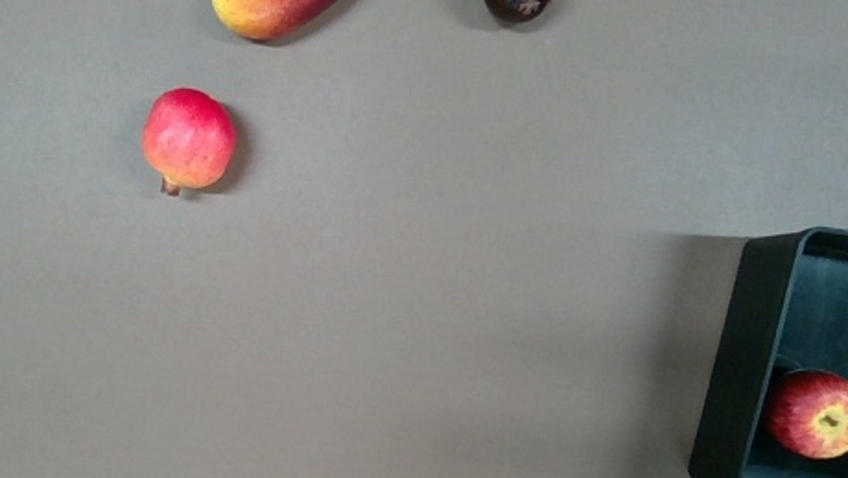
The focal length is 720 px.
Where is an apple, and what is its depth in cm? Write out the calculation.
Position in the image: (819, 416)
Opposite edges: (818, 371), (818, 458)
Size in pixels = 458 − 371 = 87 px
Real size ≈ 7.1 cm
Distance = focal length × real size ÷ size in pixels = 720 × 7.1 ÷ 87 = 58.8 cm
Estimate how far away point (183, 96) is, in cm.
56.9
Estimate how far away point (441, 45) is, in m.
0.606
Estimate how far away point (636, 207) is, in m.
0.617
